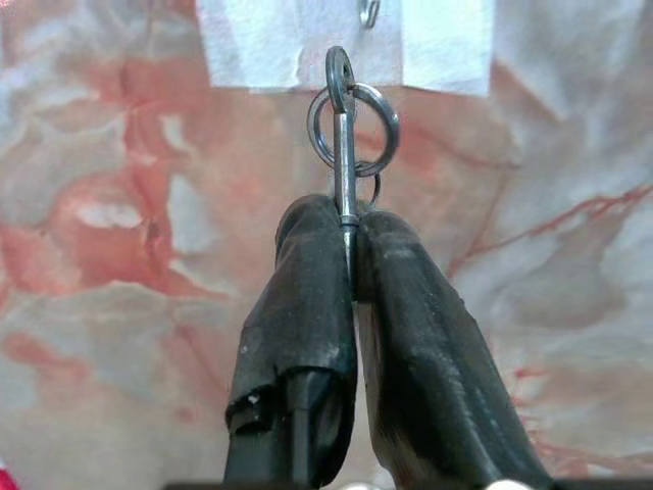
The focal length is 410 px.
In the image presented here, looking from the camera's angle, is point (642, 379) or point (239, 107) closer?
point (239, 107)

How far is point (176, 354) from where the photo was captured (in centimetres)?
19.7

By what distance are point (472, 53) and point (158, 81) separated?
0.364ft

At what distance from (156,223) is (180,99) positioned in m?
0.051

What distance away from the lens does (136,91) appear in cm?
14.6

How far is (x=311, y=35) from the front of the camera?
140 mm

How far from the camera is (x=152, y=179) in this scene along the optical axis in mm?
160

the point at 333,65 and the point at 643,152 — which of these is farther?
the point at 643,152

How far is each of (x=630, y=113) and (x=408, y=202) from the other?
0.091 m

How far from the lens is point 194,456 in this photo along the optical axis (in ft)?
0.745

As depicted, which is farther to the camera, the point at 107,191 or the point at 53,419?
the point at 53,419

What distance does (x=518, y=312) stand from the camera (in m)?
0.196

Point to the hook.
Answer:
[370,13]

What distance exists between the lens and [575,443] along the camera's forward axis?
24.7 cm

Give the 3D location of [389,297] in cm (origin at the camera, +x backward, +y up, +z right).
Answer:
(-6.4, -0.9, 1.0)

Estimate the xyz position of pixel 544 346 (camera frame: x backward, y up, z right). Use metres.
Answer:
(-0.206, -0.053, 0.111)

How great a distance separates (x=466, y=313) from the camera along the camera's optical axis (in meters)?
0.065

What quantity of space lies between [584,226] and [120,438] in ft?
0.811
